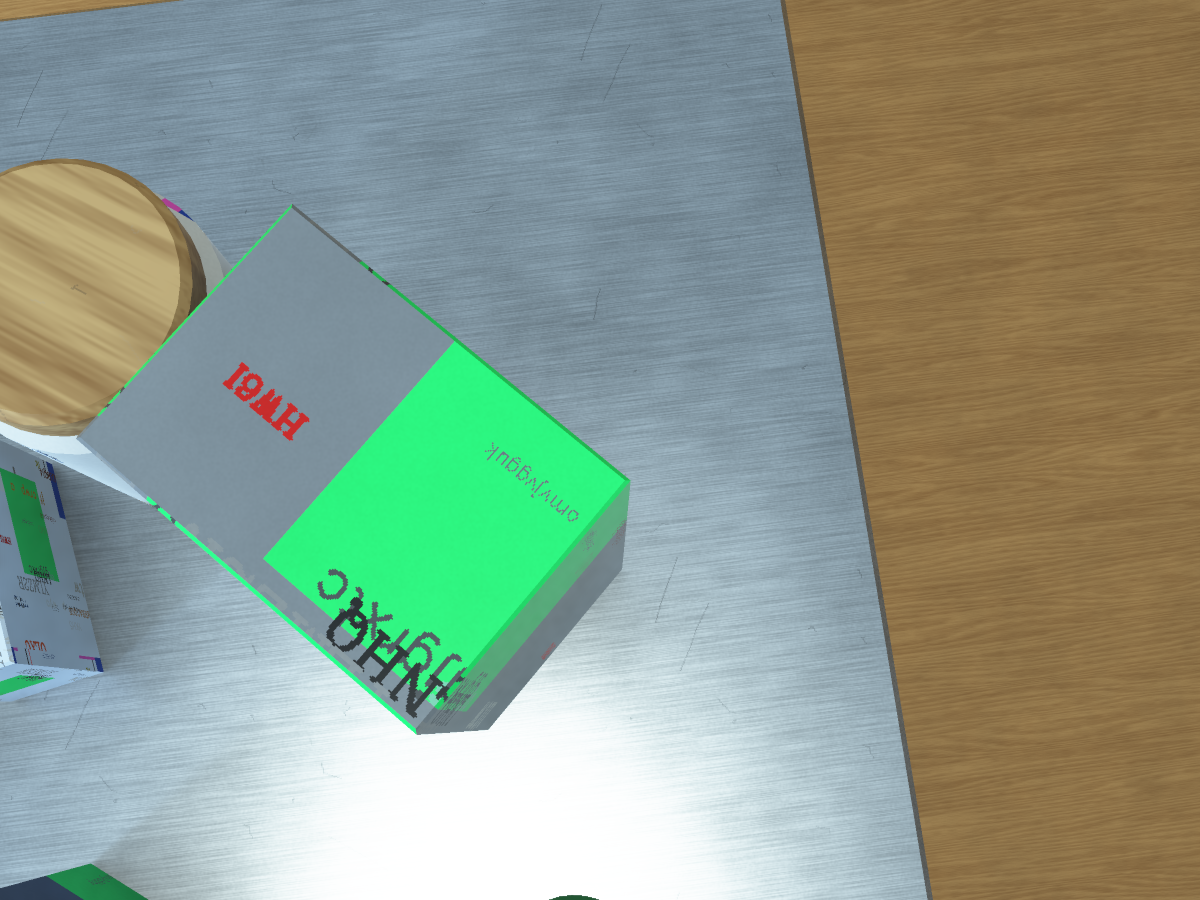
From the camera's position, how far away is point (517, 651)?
12.27 inches

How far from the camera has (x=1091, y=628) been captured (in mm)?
1070

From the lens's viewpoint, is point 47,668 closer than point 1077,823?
Yes

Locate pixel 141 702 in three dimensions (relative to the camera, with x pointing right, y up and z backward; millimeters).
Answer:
(-136, -75, -412)

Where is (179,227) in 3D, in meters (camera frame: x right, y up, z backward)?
(-0.090, 0.048, -0.297)

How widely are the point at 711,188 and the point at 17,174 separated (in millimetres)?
217

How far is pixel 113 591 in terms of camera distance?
1.372ft

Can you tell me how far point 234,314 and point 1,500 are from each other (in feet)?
0.476

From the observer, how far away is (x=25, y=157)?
0.445 metres

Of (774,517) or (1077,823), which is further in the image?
(1077,823)

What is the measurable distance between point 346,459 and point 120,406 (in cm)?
4.5

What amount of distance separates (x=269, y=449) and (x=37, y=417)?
0.191 ft

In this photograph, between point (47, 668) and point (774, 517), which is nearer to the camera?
point (47, 668)

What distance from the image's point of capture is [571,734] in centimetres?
40.9

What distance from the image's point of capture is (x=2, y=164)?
0.445 meters

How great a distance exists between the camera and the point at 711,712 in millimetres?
410

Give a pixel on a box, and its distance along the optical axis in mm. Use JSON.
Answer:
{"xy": [370, 480], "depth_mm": 264}

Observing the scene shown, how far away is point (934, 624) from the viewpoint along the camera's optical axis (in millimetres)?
1071
